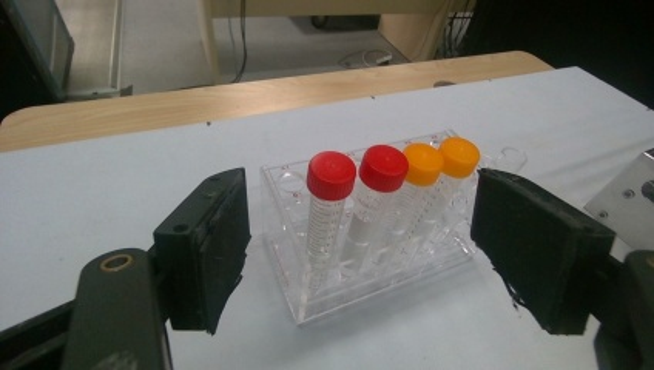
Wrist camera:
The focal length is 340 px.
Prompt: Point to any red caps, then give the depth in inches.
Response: (332, 176), 5.5in

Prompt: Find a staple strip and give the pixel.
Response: I can't tell, because I don't see any staple strip.

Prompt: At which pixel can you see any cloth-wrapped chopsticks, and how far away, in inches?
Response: I don't see the cloth-wrapped chopsticks anywhere in the frame.

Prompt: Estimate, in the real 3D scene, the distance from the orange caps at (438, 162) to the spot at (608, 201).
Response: Approximately 9.9in.

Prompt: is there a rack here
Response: yes

